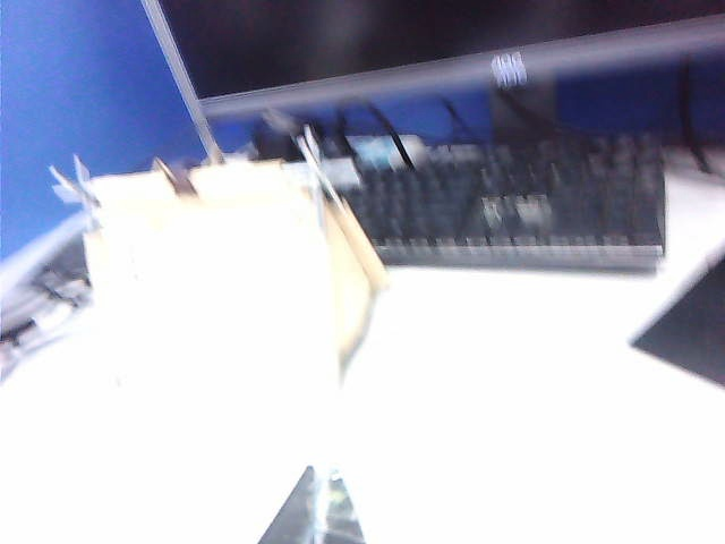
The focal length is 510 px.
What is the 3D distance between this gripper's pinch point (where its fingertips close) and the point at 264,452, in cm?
25.3

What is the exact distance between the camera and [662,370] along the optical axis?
0.311 metres

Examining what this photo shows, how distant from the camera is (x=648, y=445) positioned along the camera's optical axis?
27.3 centimetres

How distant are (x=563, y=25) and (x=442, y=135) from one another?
325 mm

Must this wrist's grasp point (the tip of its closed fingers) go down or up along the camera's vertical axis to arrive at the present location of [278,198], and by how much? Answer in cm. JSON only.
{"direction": "up", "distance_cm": 8.5}

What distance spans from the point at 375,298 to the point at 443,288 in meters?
0.057

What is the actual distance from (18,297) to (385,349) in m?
0.437

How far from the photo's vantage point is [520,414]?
308 mm

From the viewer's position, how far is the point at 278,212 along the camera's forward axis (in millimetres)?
346

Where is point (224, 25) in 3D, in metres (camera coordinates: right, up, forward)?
(-0.129, 0.219, 0.464)

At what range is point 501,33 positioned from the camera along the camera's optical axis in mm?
372

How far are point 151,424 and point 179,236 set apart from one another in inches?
5.39

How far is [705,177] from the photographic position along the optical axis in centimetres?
46.9

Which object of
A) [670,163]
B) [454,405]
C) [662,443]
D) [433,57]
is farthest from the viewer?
[670,163]

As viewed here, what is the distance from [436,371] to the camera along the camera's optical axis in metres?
0.352

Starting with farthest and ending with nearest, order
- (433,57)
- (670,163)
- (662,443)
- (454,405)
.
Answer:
(670,163), (433,57), (454,405), (662,443)

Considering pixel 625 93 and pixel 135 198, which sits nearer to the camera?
pixel 135 198

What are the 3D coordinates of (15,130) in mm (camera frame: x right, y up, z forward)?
(-404, 159, 589)

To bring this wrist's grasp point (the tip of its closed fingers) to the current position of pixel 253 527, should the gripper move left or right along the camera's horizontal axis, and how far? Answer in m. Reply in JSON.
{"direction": "left", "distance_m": 0.055}

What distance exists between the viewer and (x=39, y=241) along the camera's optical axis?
61.6 cm

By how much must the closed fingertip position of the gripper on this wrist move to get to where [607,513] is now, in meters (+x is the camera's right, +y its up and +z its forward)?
(0.124, -0.080, 0.154)

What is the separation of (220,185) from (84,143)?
420mm

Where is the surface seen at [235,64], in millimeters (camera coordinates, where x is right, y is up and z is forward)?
(-125, 193, 484)

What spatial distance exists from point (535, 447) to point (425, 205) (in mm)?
234

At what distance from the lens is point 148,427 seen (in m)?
0.370

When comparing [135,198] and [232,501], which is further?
[135,198]
